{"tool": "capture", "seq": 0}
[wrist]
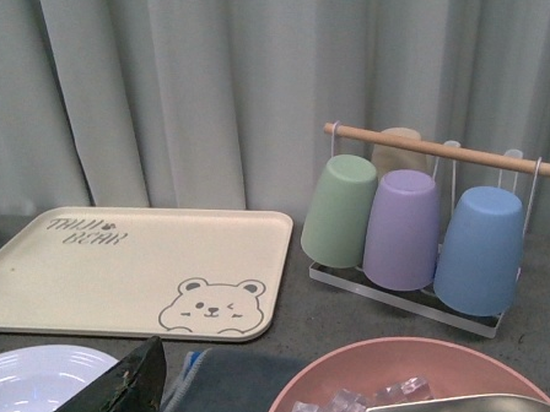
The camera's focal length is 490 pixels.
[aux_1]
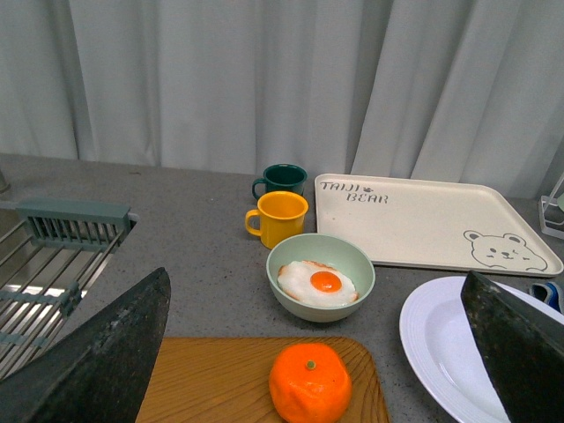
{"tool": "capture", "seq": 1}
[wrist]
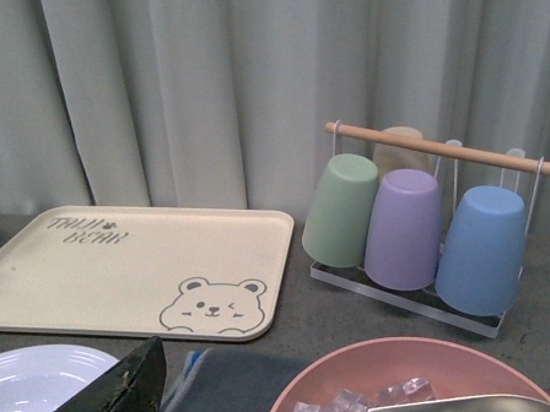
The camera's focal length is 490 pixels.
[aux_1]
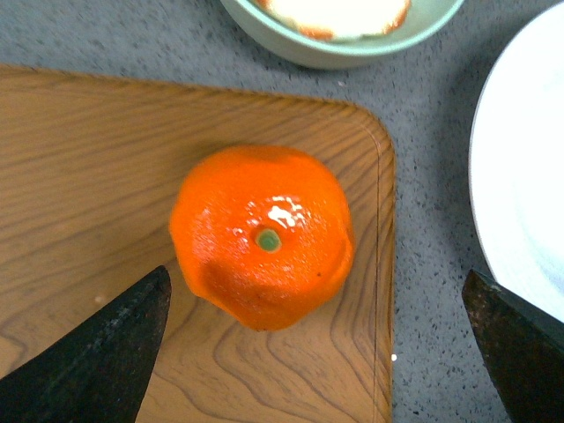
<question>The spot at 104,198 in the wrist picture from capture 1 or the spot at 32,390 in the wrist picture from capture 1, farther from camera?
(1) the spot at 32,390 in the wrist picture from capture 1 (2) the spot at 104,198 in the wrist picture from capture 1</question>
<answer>(2) the spot at 104,198 in the wrist picture from capture 1</answer>
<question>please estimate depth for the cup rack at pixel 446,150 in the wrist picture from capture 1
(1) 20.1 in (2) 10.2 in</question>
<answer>(1) 20.1 in</answer>
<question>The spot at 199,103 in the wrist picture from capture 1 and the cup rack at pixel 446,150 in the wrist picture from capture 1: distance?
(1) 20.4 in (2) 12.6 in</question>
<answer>(2) 12.6 in</answer>
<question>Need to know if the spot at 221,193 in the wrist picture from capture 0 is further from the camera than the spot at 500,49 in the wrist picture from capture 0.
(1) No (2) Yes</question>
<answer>(2) Yes</answer>
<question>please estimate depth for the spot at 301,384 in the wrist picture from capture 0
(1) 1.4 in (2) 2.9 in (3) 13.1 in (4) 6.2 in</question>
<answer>(3) 13.1 in</answer>
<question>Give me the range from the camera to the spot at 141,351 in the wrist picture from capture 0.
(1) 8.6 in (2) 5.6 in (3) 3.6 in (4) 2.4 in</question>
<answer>(3) 3.6 in</answer>
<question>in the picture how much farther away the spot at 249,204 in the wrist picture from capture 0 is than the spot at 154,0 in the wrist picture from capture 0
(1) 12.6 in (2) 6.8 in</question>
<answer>(2) 6.8 in</answer>
